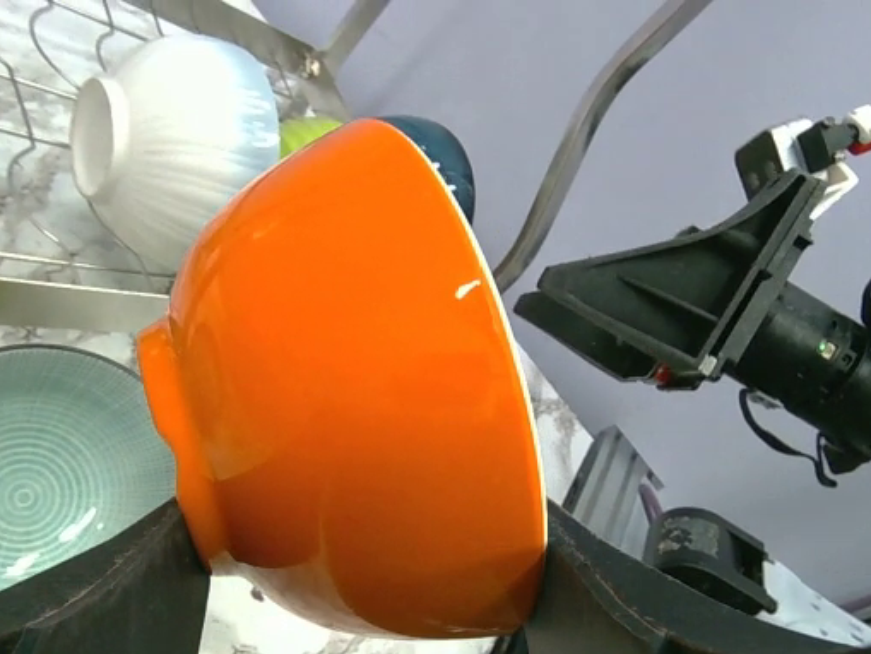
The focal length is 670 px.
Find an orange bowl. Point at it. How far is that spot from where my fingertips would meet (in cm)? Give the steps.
Where the fingertips would meet: pixel (365, 504), depth ≈ 14.9 cm
Orange bowl: pixel (331, 363), depth ≈ 10.6 cm
Ahead = object depth − fingertip depth = 10.6 − 14.9 = -4.3 cm
Right of the fingertips ≈ -0.3 cm
Down from the fingertips ≈ -2.8 cm
Total distance = √(ahead² + right² + down²) = √((-4.3)² + (-0.3)² + (-2.8)²) = 5.1 cm
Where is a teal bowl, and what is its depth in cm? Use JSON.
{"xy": [23, 454], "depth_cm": 26.7}
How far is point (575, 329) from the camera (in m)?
0.41
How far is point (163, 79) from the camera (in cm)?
29.5
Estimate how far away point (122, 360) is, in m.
0.37
